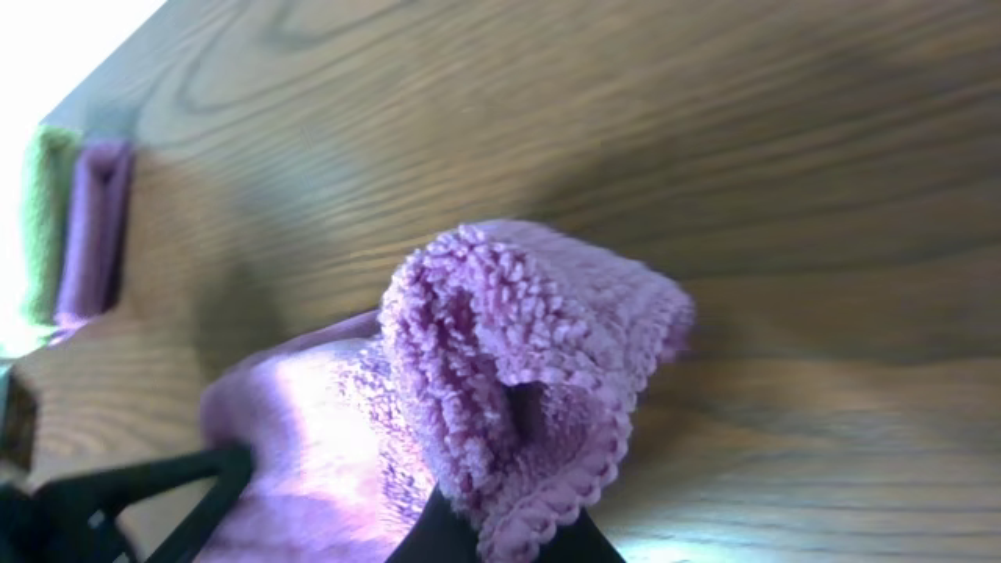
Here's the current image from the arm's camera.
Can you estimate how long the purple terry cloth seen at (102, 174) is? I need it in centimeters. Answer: 14.7 cm.
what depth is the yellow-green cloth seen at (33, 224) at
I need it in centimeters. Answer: 36.0 cm.
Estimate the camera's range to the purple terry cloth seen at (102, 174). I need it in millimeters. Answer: 391 mm.
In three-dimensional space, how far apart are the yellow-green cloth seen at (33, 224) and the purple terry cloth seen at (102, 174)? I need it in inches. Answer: 2.3 in.
